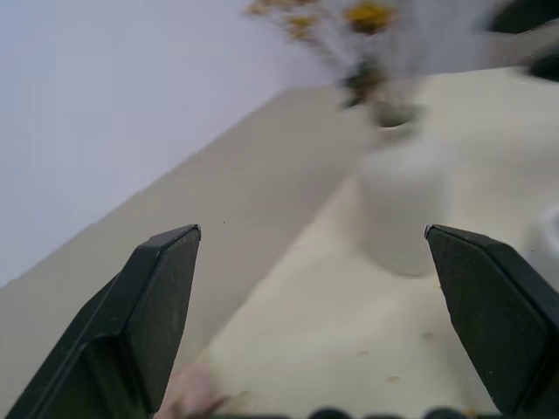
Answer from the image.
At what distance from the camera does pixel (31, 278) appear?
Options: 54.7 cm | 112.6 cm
54.7 cm
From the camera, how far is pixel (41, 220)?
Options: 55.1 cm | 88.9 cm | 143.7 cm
55.1 cm
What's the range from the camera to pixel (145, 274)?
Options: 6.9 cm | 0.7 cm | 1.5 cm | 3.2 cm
6.9 cm
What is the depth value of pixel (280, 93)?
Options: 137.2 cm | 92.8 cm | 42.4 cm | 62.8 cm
92.8 cm
